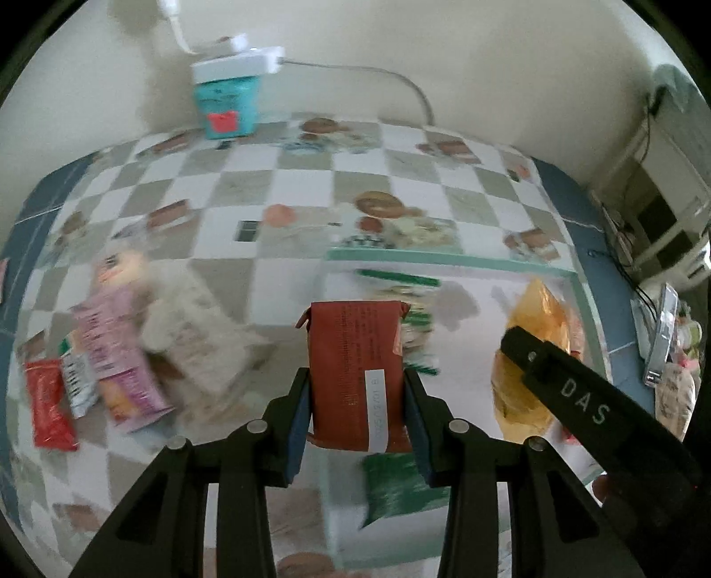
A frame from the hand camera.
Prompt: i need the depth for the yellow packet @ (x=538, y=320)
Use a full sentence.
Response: The camera sees the yellow packet @ (x=538, y=320) at a depth of 0.144 m.

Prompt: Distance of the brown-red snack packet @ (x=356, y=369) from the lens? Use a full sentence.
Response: The brown-red snack packet @ (x=356, y=369) appears at a camera distance of 0.107 m.

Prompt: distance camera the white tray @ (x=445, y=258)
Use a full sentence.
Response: Looking through the camera, the white tray @ (x=445, y=258) is about 0.221 m away.

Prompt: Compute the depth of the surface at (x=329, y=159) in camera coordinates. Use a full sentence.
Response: The z-distance from the camera to the surface at (x=329, y=159) is 0.292 m.

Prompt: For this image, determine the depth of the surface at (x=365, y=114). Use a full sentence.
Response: From the look of it, the surface at (x=365, y=114) is 0.345 m from the camera.

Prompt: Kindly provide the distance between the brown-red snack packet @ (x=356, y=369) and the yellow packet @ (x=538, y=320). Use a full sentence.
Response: The yellow packet @ (x=538, y=320) lies at a distance from the brown-red snack packet @ (x=356, y=369) of about 0.122 m.

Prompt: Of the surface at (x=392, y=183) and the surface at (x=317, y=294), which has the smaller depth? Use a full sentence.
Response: For the surface at (x=392, y=183) versus the surface at (x=317, y=294), closer to the camera is the surface at (x=317, y=294).

